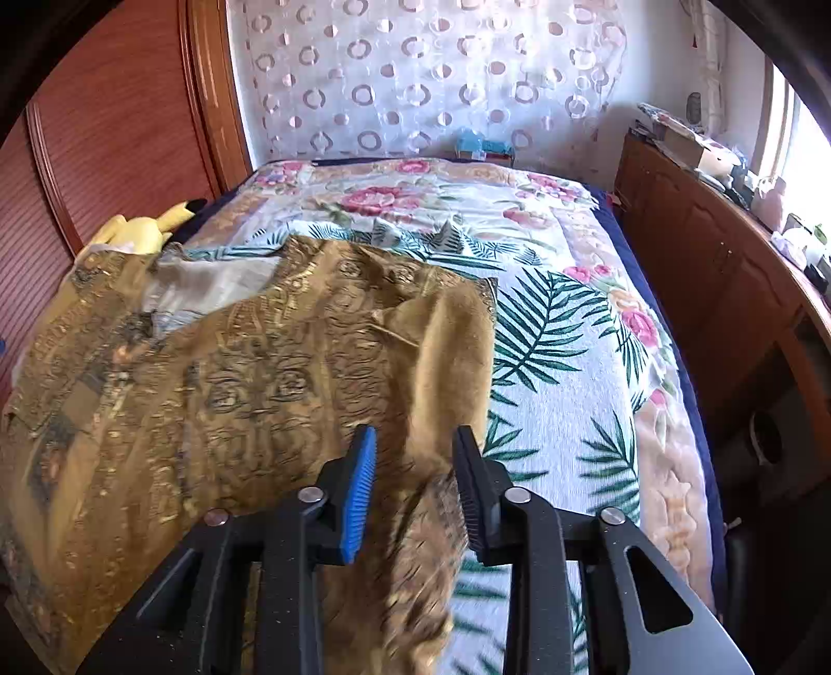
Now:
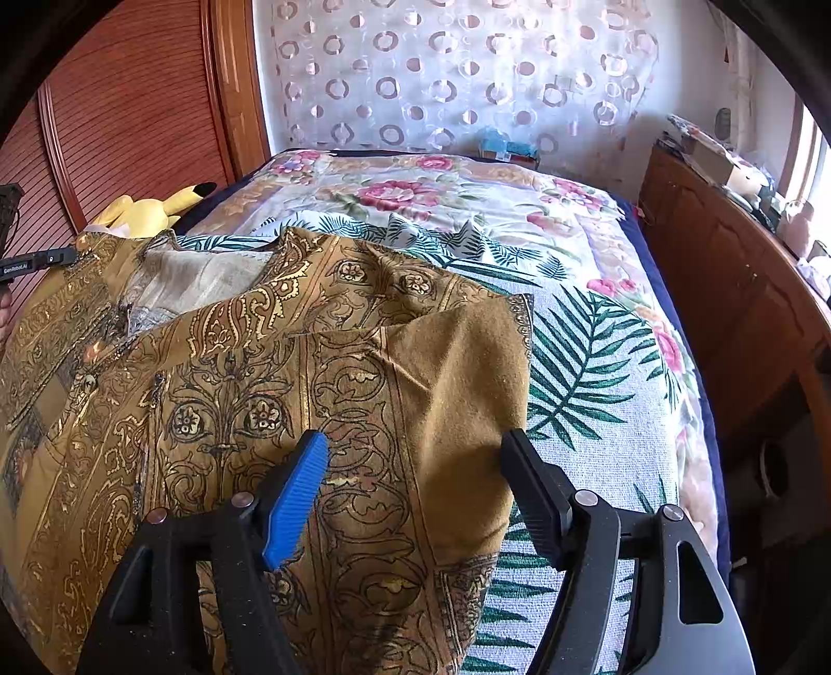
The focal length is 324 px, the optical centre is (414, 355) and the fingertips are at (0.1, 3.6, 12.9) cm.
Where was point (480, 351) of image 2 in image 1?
[455, 320]
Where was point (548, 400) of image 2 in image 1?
[512, 356]
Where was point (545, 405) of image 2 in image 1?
[510, 360]
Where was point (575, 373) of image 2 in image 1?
[535, 335]
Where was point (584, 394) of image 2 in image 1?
[543, 351]
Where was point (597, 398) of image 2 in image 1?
[554, 353]
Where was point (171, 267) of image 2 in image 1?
[188, 275]
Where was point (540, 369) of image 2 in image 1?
[505, 333]
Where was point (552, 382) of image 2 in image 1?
[515, 342]
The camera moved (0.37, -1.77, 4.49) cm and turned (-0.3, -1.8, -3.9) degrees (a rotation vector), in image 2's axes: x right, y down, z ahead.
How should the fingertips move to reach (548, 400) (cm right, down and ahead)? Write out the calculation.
In image 1: (512, 356)
Lens distortion: too large to triangulate
Depth ≈ 14.1 cm
Right of the camera ≈ 6.2 cm
Down from the camera ≈ 2.1 cm
From the fingertips = (right, down, depth) − fingertips = (6.2, 2.1, 14.1) − (0.1, 3.6, 12.9) = (6.1, -1.5, 1.2) cm
If I closed now, would that point be between the fingertips? no
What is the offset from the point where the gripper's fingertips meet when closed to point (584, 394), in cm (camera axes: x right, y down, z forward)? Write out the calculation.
In image 1: (543, 351)
Lens distortion: too large to triangulate
Depth ≈ 14.2 cm
Right of the camera ≈ 8.3 cm
Down from the camera ≈ 1.9 cm
From the fingertips = (right, down, depth) − fingertips = (8.3, 1.9, 14.2) − (0.1, 3.6, 12.9) = (8.2, -1.7, 1.3) cm
If I closed now, would that point be between the fingertips? no
